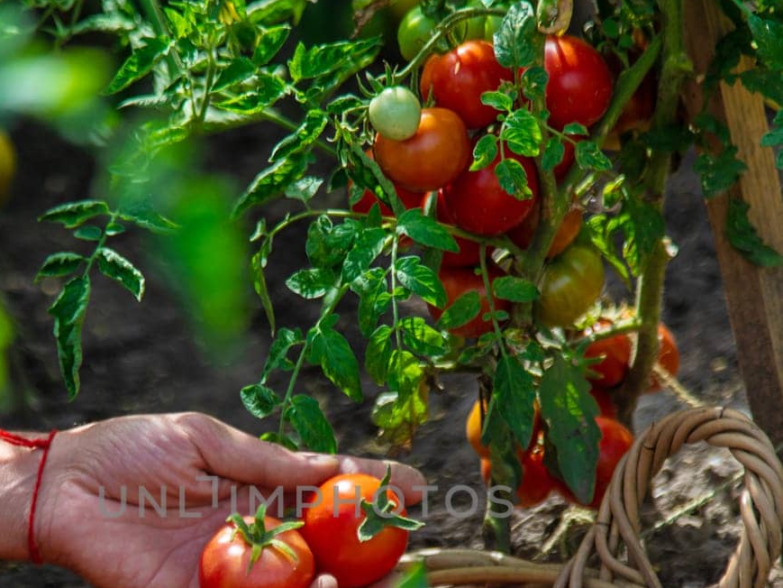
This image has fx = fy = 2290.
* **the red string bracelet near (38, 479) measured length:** 6 cm
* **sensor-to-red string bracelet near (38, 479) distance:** 104 cm
